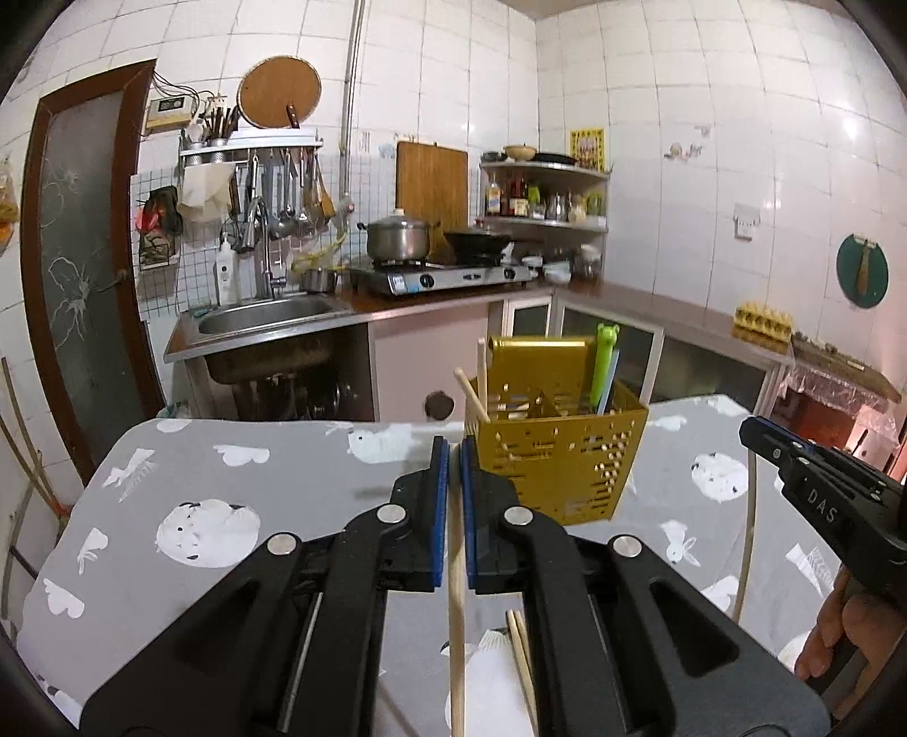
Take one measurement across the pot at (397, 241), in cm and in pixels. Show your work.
Physical span ≈ 23.5 cm
Opposite edges: (366, 241), (428, 239)
Span in pixels = √((428 - 366)² + (241 - 239)²) = 62 px
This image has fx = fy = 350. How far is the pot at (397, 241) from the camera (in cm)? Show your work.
Depth = focal length · physical span / span in pixels = 350 · 23.5 / 62 = 132.7 cm
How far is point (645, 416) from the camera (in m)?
0.269
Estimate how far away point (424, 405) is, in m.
1.361
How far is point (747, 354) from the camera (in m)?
0.909
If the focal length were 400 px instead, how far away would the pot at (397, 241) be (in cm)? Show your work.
Depth = focal length · physical span / span in pixels = 400 · 23.5 / 62 = 151.6 cm
